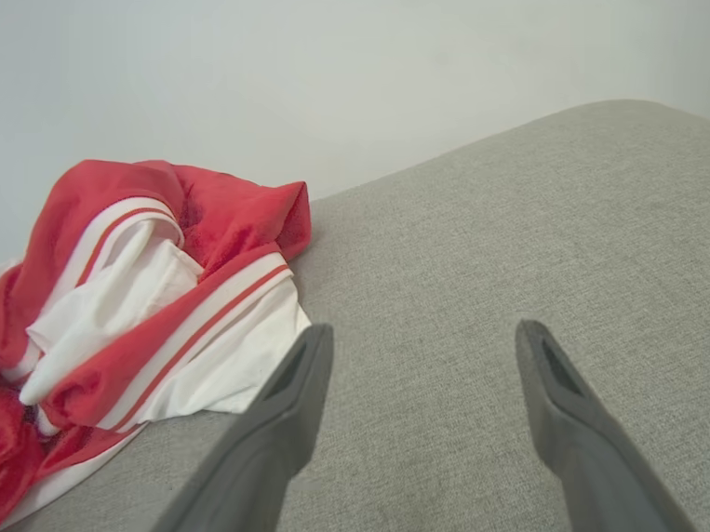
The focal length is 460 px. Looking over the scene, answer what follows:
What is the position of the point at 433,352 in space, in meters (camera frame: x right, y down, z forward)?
(0.038, 0.042, 0.220)

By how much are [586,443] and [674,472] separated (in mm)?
106

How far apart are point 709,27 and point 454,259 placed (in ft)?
1.842

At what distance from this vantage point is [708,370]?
159 mm

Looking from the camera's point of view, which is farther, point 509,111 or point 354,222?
point 509,111

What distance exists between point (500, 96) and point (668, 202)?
14.73 inches

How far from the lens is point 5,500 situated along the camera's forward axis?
0.225 metres

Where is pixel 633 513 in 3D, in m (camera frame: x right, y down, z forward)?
(0.040, 0.036, 0.057)

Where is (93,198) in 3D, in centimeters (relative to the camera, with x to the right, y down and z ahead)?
(-14.5, -3.6, 29.3)

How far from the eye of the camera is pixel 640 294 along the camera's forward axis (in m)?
0.203

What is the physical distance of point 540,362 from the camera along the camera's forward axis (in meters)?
0.090

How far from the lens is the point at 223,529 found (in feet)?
0.207

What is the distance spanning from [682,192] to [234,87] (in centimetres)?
48.9

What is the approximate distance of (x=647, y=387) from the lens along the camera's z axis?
0.537 ft

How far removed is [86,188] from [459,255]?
0.220 metres

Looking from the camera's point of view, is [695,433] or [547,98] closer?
[695,433]

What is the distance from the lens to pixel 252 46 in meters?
0.563

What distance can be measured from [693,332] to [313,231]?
287 mm

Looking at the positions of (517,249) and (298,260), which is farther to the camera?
(298,260)

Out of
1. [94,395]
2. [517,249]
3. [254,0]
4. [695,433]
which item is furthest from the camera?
[254,0]

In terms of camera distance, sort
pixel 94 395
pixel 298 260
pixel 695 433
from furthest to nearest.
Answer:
pixel 298 260
pixel 94 395
pixel 695 433

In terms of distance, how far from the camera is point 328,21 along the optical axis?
1.816ft

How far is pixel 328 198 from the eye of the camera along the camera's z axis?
45.8 centimetres
